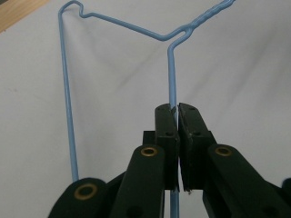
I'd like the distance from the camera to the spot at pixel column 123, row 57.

23.8 centimeters from the camera.

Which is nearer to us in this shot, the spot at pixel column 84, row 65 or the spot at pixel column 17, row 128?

The spot at pixel column 17, row 128 is closer to the camera.

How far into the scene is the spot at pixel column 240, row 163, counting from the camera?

That's 6.1 centimeters.

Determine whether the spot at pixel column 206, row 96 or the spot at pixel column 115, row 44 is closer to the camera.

the spot at pixel column 206, row 96

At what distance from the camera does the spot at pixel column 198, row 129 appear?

7.8 centimeters.

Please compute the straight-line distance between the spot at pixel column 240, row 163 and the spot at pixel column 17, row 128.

About 21.3 centimeters.

